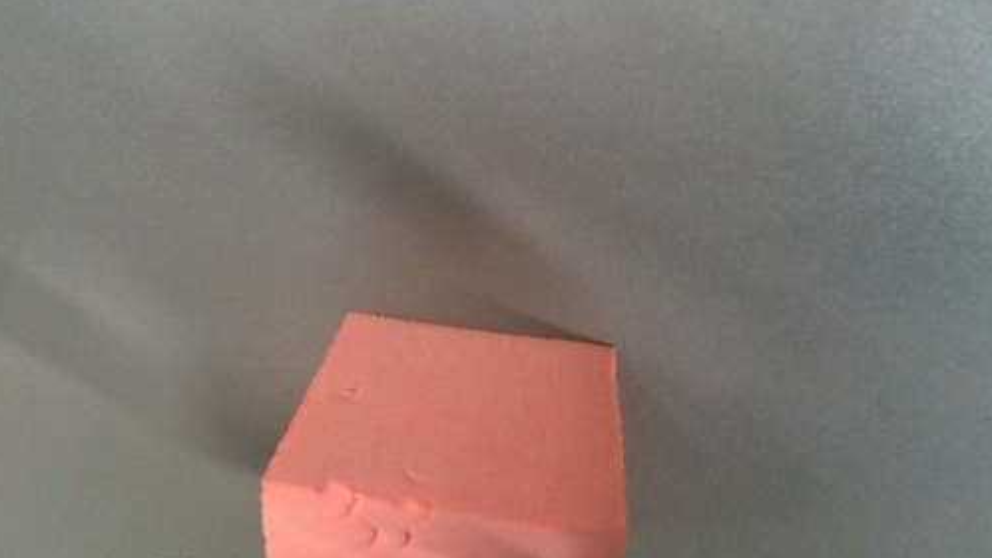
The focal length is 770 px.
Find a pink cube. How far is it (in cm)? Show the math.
Location: (447, 479)
Endpoints: (263, 501), (624, 547)
Size in the image = √((624 − 263)² + (547 − 501)²) = 364 px
Physical size ≈ 6.2 cm
Depth = focal length × physical size ÷ size in the image = 770 × 6.2 ÷ 364 = 13.1 cm
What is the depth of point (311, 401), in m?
0.151
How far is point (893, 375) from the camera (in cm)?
17.3
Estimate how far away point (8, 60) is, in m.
0.160
